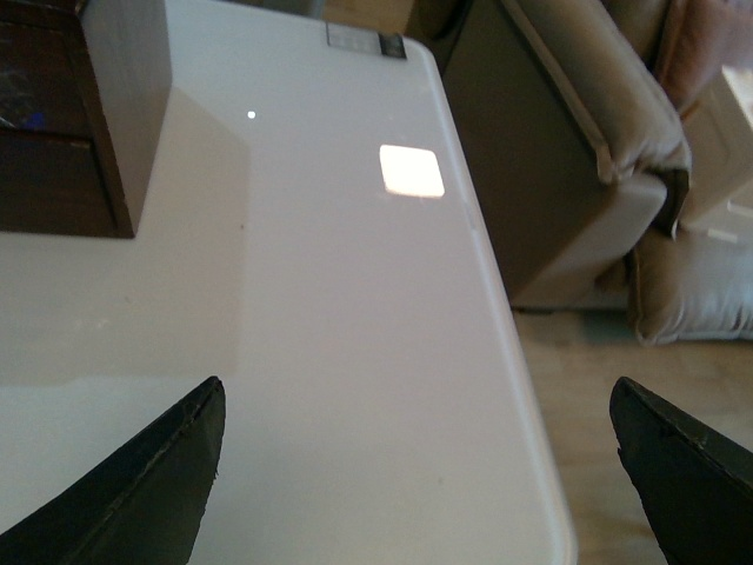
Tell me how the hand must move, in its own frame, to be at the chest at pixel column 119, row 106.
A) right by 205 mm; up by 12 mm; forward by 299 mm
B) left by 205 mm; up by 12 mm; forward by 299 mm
B
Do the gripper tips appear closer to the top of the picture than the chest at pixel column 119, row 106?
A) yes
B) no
B
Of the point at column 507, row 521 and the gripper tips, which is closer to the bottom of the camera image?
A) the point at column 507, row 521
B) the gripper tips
A
